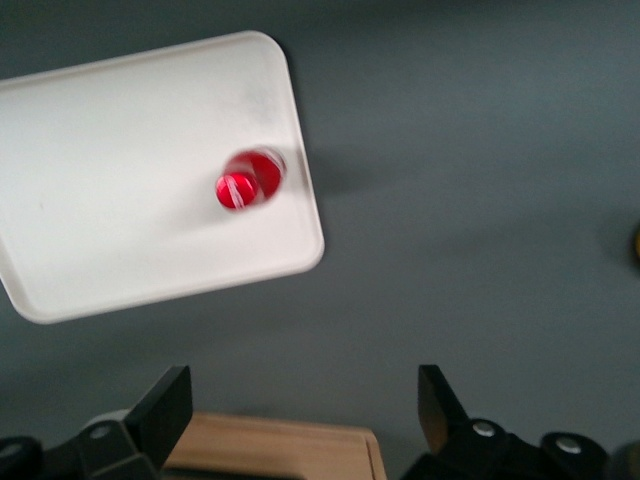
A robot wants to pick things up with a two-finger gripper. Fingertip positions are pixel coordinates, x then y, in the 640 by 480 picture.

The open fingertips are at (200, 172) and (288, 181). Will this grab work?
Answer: Yes

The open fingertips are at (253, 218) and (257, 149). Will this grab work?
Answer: Yes

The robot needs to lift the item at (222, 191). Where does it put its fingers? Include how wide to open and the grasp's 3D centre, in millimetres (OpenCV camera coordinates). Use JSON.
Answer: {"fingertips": [[236, 225], [253, 140]], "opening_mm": 70, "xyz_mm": [-63, -44, 305]}

